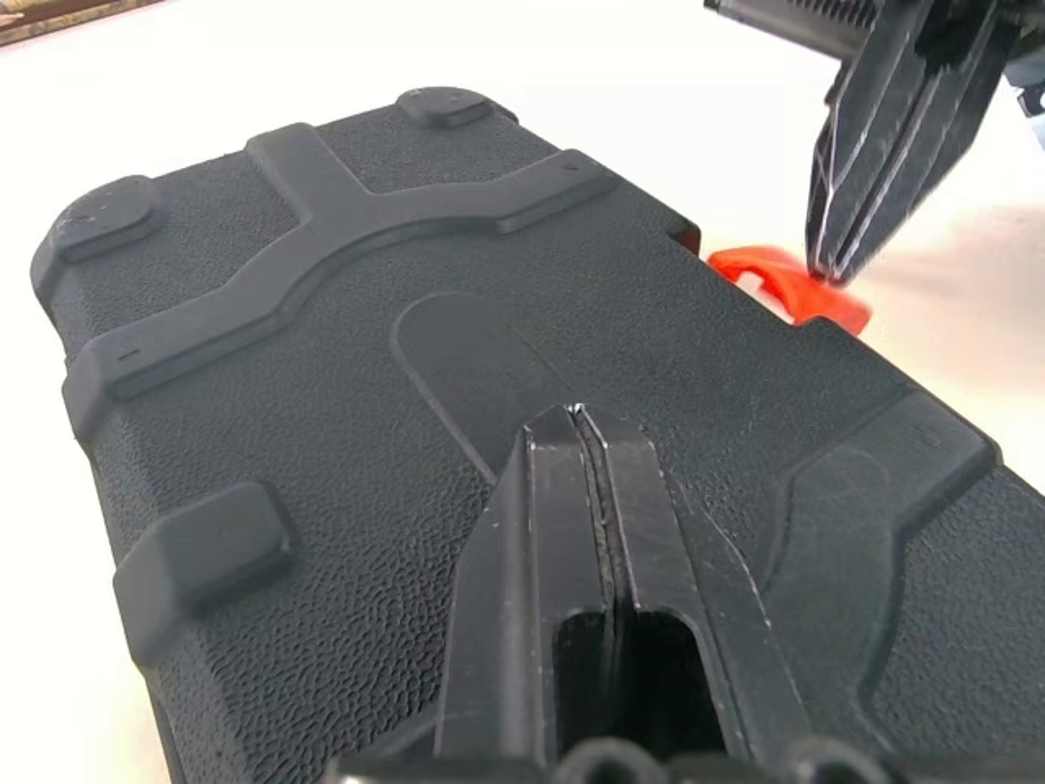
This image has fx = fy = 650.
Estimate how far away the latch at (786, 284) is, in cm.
15.1
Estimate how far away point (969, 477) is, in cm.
11.8
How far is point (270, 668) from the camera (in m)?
0.094
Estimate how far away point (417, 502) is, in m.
0.108
